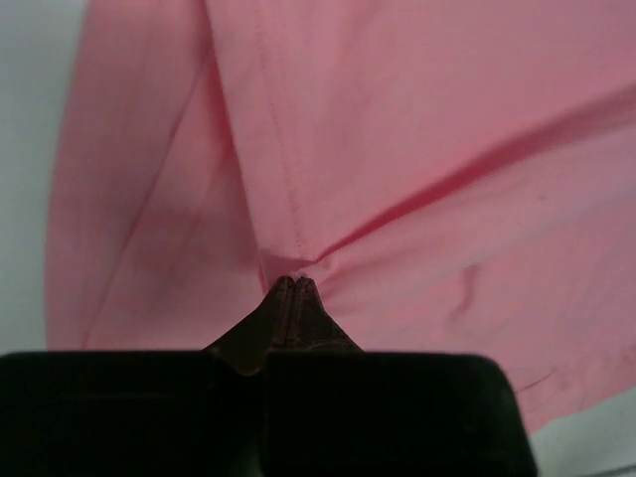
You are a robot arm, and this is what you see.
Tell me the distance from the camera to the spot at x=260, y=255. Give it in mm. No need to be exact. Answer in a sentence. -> From the lens, the spot at x=260, y=255 is about 203 mm away.
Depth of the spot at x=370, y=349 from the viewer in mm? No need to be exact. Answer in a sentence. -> Measured from the camera, the spot at x=370, y=349 is 268 mm away.
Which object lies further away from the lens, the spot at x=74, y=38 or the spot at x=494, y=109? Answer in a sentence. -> Of the spot at x=74, y=38 and the spot at x=494, y=109, the camera is farther from the spot at x=494, y=109.
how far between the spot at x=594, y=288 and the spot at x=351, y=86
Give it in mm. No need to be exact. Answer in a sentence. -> From the spot at x=594, y=288 to the spot at x=351, y=86 it is 263 mm.
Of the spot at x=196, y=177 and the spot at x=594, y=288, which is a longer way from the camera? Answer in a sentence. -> Comparing the spot at x=594, y=288 and the spot at x=196, y=177, the more distant object is the spot at x=594, y=288.
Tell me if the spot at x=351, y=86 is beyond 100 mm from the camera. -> yes
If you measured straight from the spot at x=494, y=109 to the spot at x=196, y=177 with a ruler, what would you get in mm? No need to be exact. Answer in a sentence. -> Measured point to point, the spot at x=494, y=109 and the spot at x=196, y=177 are 153 mm apart.
